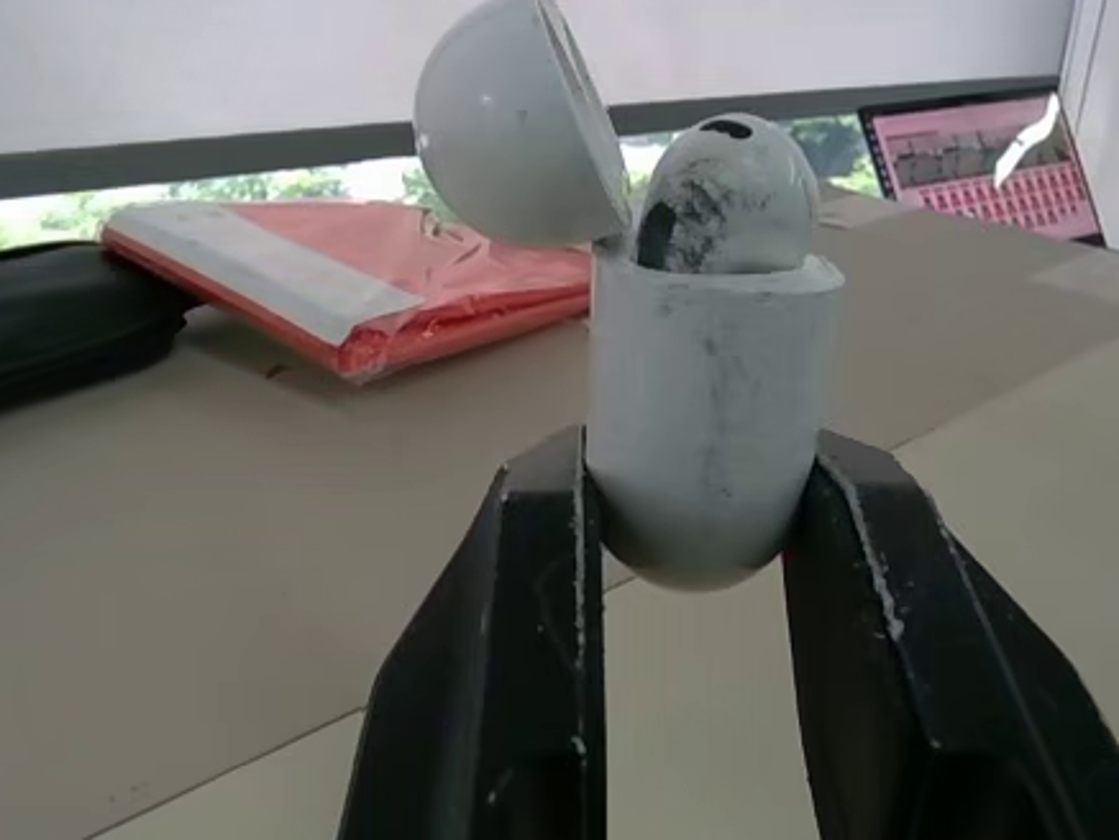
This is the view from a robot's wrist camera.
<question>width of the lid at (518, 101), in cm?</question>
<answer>1.5 cm.</answer>
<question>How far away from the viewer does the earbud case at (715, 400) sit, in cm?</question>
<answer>8.0 cm.</answer>
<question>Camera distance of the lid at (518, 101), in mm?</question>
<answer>78 mm.</answer>
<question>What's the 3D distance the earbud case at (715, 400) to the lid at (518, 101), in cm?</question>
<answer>2.8 cm.</answer>
